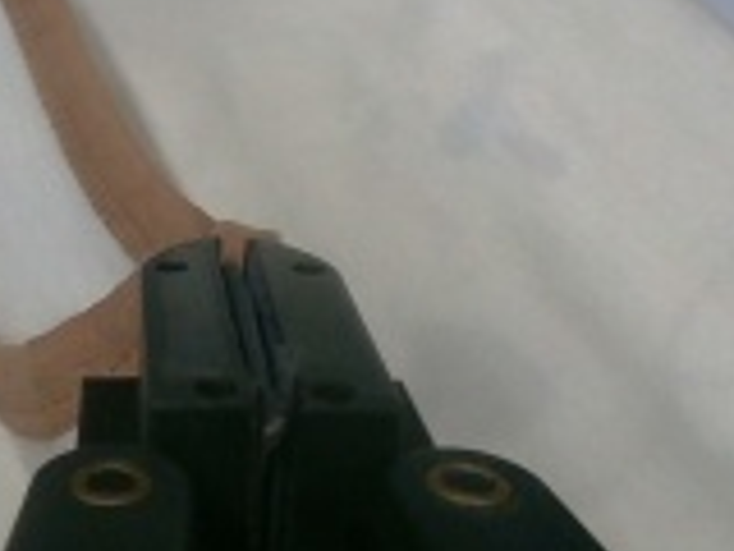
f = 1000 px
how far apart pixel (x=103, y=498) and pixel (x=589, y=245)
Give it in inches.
5.5 inches
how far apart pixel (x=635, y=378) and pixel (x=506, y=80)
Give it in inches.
2.6 inches
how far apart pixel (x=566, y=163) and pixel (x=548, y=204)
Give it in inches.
0.4 inches
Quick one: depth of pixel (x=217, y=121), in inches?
7.7 inches
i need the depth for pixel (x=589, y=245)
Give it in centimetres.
19.2 centimetres
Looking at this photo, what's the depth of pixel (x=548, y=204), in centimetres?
19.5 centimetres
